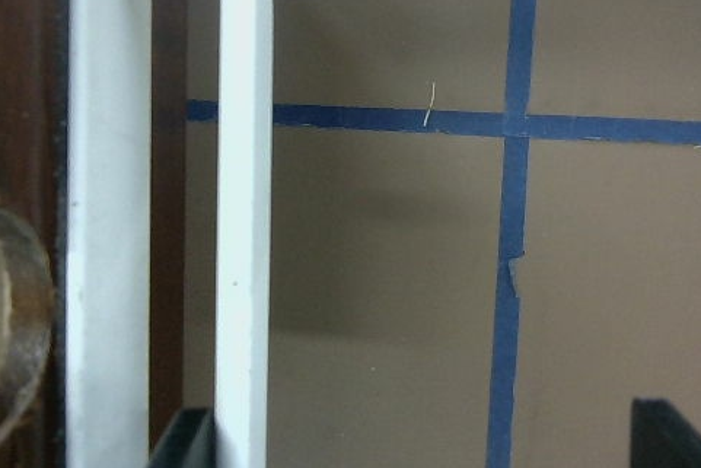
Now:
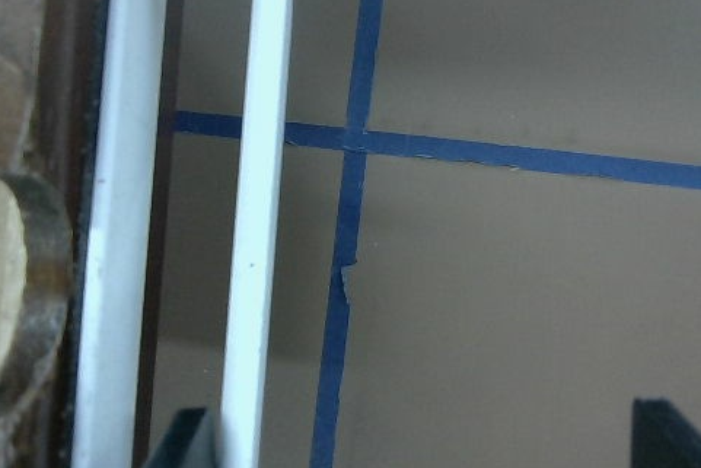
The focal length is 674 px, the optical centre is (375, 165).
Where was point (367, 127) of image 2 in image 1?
[528, 111]
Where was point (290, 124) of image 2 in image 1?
[443, 114]
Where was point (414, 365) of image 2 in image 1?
[593, 360]
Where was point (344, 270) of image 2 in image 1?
[512, 263]
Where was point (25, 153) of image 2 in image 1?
moved
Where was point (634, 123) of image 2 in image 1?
out of view
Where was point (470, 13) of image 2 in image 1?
out of view
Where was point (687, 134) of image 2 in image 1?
out of view
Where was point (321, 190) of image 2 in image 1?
[482, 180]
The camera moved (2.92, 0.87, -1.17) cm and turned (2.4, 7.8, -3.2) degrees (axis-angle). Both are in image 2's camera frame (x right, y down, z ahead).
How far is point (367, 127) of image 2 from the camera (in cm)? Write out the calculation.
Match in image 1: (528, 111)
Lens distortion: small
With the camera's turn undone = (528, 111) rotated by (-2.4, -7.8, 3.2) degrees = (436, 146)
Shift in x = 436 - 367 = 69 px
Pixels from centre = 436 - 375 = 61 px
Depth = (focal length · move right - pixels from centre · move ahead) / shift = (674 · 2.92 - 61 · (-1.17)) / 69 = (1968.08 - (-71.37)) / 69 = 2039.45 / 69 = 29.6 cm
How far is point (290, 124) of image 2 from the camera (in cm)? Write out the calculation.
Match in image 1: (443, 114)
Lens distortion: small
With the camera's turn undone = (443, 114) rotated by (-2.4, -7.8, 3.2) degrees = (353, 144)
Shift in x = 353 - 290 = 63 px
Pixels from centre = 353 - 375 = -22 px
Depth = (focal length · move right - pixels from centre · move ahead) / shift = (674 · 2.92 - (-22) · (-1.17)) / 63 = (1968.08 - 25.74) / 63 = 1942.34 / 63 = 30.8 cm
